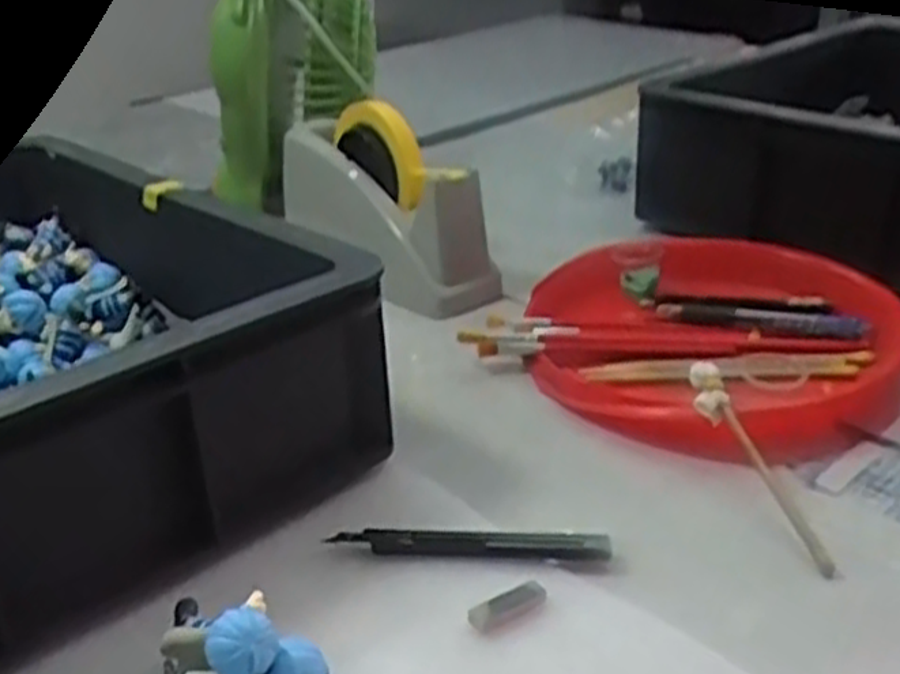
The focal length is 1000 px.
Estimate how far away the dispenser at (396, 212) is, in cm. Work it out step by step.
Edges: (291, 128), (501, 297)
True span ≈ 21.5 cm
Apparent span = sqrt((501 - 291)^2 + (297 - 128)^2) = 270 px
Distance = focal length * true span / apparent span = 1000 * 21.5 / 270 = 79.6 cm
